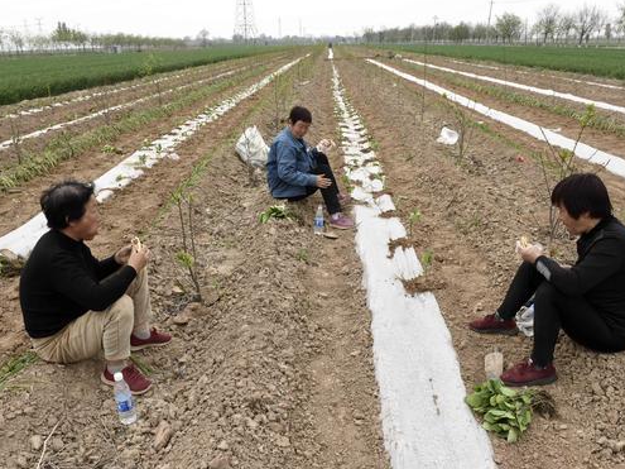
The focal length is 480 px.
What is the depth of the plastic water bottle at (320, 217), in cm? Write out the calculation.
Opposite edges: (319, 204), (319, 235)
Physical size: about 35.7 cm
Size in the image = 235 - 204 = 31 px
Distance from the camera = focal length * physical size / size in the image = 480 * 35.7 / 31 = 552.8 cm
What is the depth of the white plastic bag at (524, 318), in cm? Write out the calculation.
Opposite edges: (530, 304), (530, 337)
Physical size: about 24.4 cm
Size in the image = 337 - 304 = 33 px
Distance from the camera = focal length * physical size / size in the image = 480 * 24.4 / 33 = 354.9 cm
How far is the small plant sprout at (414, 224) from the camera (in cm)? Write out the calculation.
Opposite edges: (417, 208), (409, 237)
Physical size: about 33.3 cm
Size in the image = sqrt((417 - 409)^2 + (237 - 208)^2) = 30 px
Distance from the camera = focal length * physical size / size in the image = 480 * 33.3 / 30 = 532.8 cm
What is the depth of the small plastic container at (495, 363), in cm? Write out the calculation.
Opposite edges: (494, 350), (494, 379)
Physical size: about 18.8 cm
Size in the image = 379 - 350 = 29 px
Distance from the camera = focal length * physical size / size in the image = 480 * 18.8 / 29 = 311.2 cm
